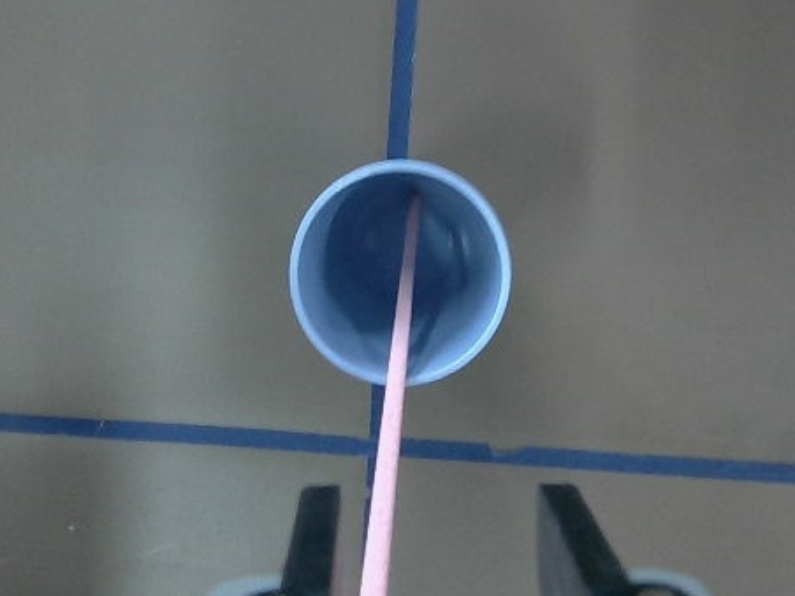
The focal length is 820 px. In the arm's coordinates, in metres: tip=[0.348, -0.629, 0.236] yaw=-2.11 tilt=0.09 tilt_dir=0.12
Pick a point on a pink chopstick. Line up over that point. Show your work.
Pink chopstick: pixel (401, 327)
Where the gripper would land: (434, 383)
Offset right in the image ~ -0.011 m
Offset up in the image ~ 0.017 m
Image right, in the arm's axes = (cos(yaw), sin(yaw)) = (cos(-2.11), sin(-2.11)) = (-0.513, -0.858)
Image up, in the arm's axes = (-sin(yaw), cos(yaw)) = (0.858, -0.513)
Move = offset right * image right + offset up * image up = -0.011 * (-0.513, -0.858) + 0.017 * (0.858, -0.513) = (0.020, 0.001) m
Target = tip + move = (0.348, -0.629) + (0.020, 0.001) = (0.368, -0.628) m
Distance to move = sqrt(0.020**2 + 0.001**2) = 0.02002 m
Lined up to begin with (within 0.02 m)? 0.02002 >= 0.02, so no
